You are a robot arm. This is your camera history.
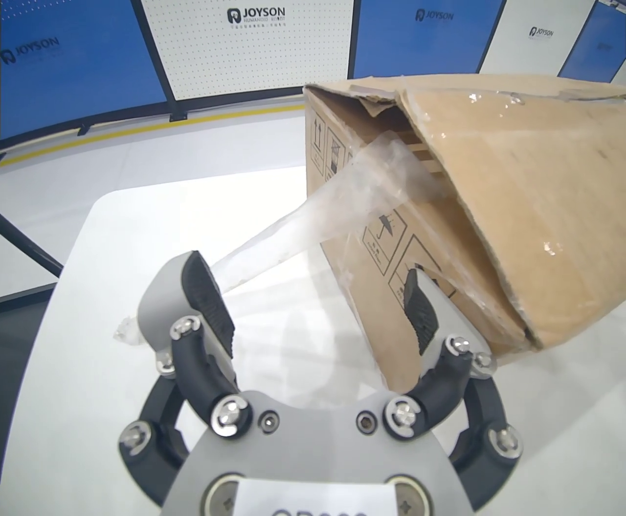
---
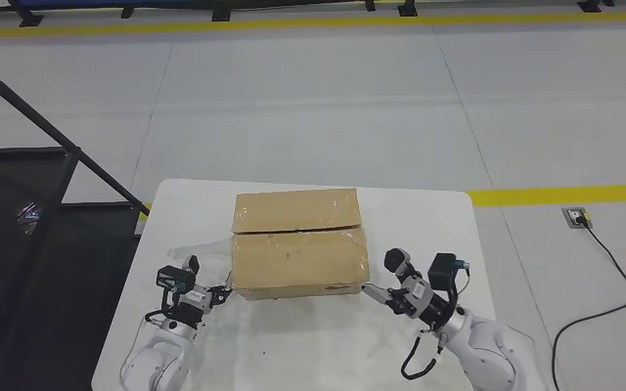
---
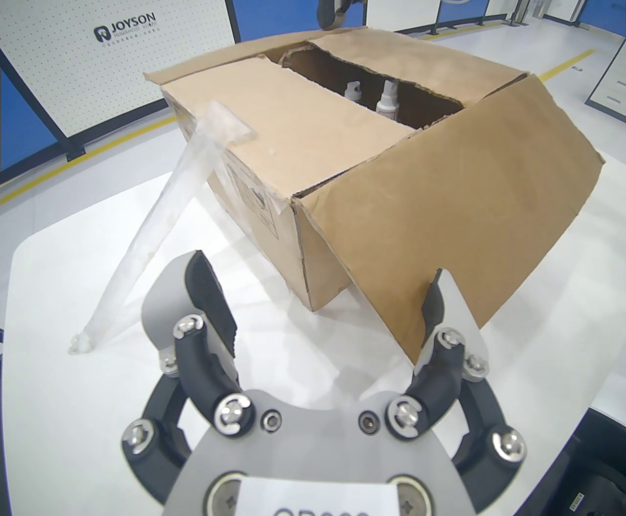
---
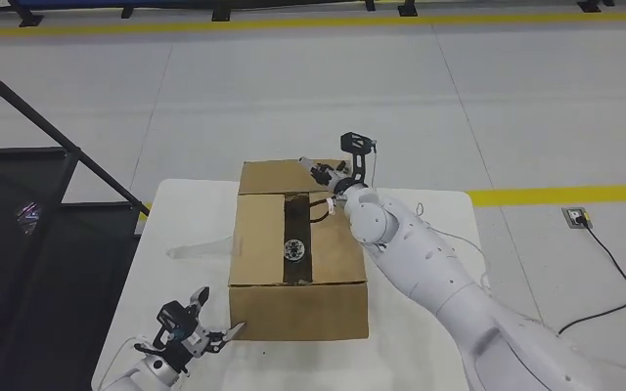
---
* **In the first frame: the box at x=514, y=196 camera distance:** 91 mm
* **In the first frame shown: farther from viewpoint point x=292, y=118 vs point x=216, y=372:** point x=292, y=118
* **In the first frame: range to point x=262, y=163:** 1517 mm
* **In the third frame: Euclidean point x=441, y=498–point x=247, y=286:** 258 mm
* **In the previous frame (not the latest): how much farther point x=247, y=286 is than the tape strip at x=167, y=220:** 81 mm
